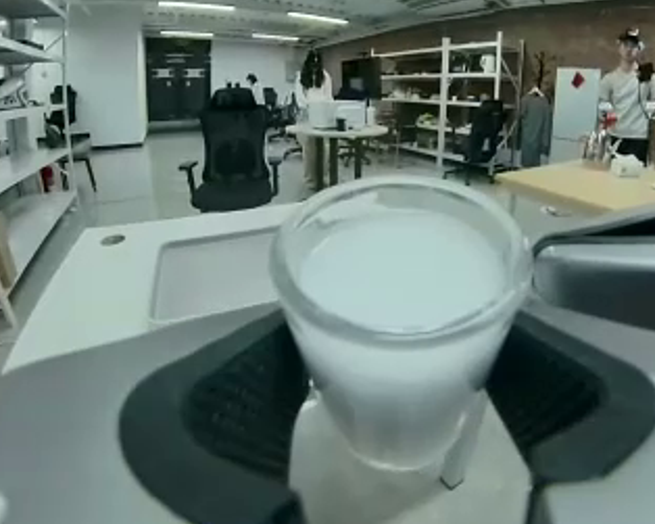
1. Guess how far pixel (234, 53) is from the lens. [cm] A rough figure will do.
431 cm.
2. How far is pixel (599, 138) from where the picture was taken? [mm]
952 mm.
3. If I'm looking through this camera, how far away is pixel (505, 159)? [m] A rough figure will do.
3.24 m.
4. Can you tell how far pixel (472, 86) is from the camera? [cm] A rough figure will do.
330 cm.
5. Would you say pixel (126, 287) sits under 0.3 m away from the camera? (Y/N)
N.
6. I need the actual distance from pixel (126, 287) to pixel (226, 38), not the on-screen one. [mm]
5240 mm.
